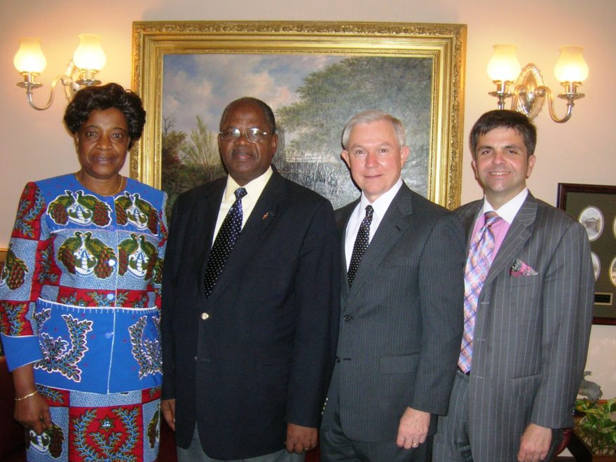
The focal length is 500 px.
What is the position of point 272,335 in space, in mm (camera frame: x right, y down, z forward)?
(-111, 331, 1594)

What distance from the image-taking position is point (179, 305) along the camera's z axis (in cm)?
170

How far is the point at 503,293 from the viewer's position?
1664 mm

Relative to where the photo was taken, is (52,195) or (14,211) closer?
(52,195)

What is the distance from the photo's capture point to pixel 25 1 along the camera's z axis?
3.10m

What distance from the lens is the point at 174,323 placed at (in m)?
1.71

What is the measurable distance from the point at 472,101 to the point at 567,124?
0.58 meters

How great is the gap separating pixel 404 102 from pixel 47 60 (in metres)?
2.18

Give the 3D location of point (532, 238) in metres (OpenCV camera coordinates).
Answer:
(0.76, 0.03, 1.69)

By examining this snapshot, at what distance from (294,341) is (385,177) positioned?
2.10 ft

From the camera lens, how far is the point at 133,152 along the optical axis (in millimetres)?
3049

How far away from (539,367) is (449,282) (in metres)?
0.46

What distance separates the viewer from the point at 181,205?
72.5 inches

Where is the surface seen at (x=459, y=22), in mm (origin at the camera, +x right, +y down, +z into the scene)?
(889, -1225, 2971)

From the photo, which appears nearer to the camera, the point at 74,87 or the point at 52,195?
the point at 52,195

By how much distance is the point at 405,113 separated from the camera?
2.98 meters

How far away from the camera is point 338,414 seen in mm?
1736

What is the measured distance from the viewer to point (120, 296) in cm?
168

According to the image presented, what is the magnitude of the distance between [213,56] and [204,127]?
0.42 m

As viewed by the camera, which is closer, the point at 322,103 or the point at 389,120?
the point at 389,120

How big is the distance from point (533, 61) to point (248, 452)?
2673mm
